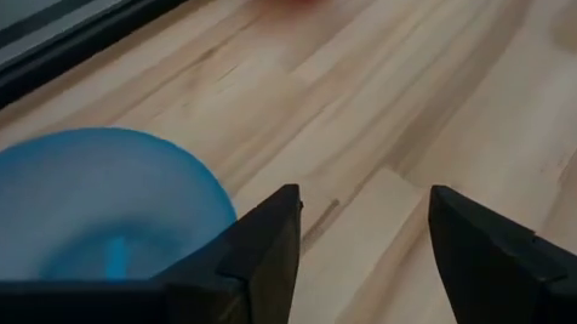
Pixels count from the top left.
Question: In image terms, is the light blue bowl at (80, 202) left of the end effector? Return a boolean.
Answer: true

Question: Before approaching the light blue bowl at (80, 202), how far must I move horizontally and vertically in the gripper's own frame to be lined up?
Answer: left by 19.4 cm and down by 8.1 cm

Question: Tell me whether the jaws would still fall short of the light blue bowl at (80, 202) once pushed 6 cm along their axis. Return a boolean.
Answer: true

